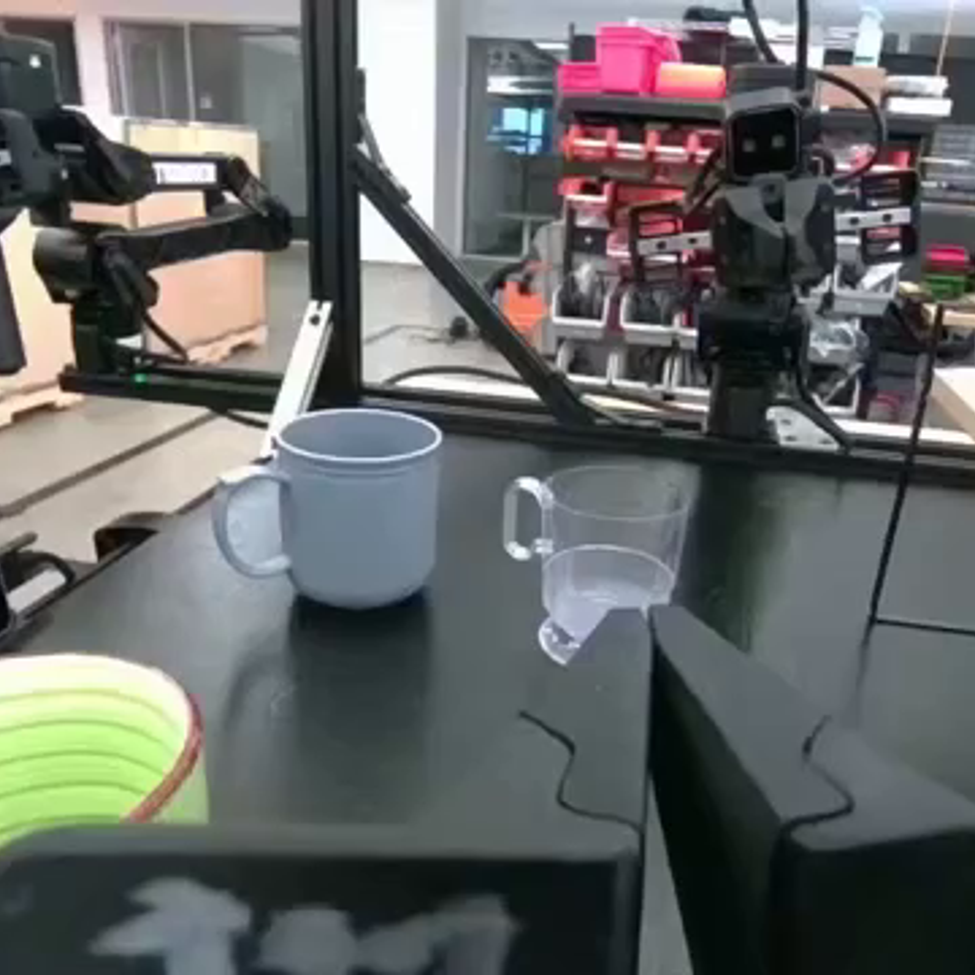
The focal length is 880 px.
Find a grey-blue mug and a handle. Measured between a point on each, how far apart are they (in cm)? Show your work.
Grey-blue mug: at (350, 472), depth ≈ 43.3 cm
Handle: at (247, 478), depth ≈ 45.7 cm
Offset in the image plane ≈ 5.9 cm
Depth offset = 45.7 − 43.3 = 2.4 cm
Distance = √(offset in the image plane² + depth offset²) = √(5.9² + 2.4²) = 6.4 cm
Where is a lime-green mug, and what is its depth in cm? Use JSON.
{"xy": [14, 746], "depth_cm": 22.6}
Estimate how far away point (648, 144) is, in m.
2.319
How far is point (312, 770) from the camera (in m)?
0.353
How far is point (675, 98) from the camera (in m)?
2.244
